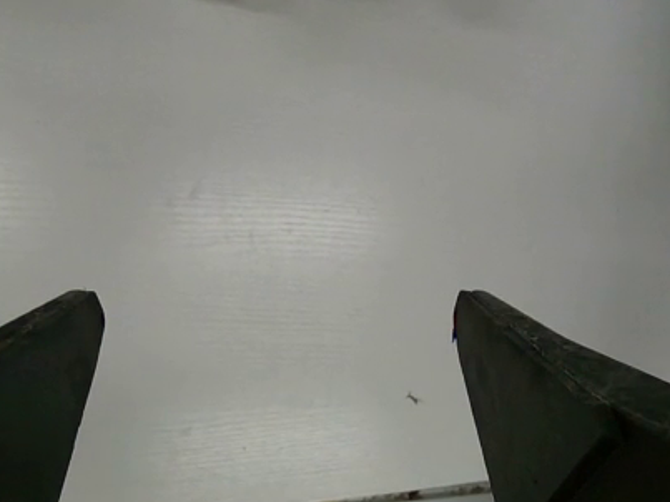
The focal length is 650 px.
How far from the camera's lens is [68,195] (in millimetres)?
398

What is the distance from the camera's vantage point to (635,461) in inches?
2.89

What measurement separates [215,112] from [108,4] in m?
0.098

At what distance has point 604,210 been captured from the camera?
63.4 centimetres

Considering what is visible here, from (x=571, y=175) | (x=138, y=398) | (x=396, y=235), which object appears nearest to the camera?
(x=138, y=398)

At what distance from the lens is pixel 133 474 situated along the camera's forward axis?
412 millimetres

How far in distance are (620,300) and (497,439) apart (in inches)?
22.54

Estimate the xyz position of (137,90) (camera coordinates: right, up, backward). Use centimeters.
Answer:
(-13.1, 10.6, -42.1)

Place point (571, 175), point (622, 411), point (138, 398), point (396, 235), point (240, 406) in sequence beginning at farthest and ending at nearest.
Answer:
point (571, 175)
point (396, 235)
point (240, 406)
point (138, 398)
point (622, 411)

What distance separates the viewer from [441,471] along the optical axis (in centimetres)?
53.0

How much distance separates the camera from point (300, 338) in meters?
0.473

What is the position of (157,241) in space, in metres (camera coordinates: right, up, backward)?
(-0.118, 0.006, -0.425)

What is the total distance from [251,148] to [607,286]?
14.85 inches

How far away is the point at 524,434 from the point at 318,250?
379 millimetres

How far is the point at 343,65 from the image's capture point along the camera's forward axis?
500mm

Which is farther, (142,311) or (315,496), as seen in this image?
(315,496)

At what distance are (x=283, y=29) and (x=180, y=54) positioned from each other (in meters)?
0.084

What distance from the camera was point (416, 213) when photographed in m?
0.527

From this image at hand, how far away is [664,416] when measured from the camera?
0.255 feet

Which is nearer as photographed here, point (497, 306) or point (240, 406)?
point (497, 306)

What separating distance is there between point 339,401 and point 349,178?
0.167 m

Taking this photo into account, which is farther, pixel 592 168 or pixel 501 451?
pixel 592 168

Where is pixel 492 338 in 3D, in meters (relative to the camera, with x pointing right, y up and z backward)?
(0.029, -0.016, -0.124)
